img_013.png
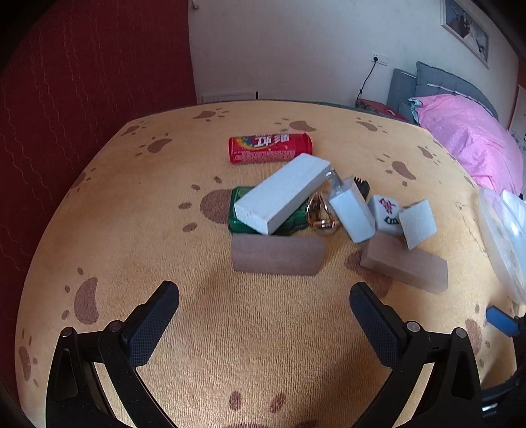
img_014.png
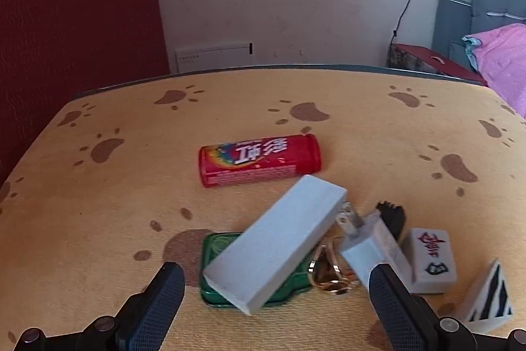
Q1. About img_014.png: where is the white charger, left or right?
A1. right

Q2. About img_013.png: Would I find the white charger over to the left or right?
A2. right

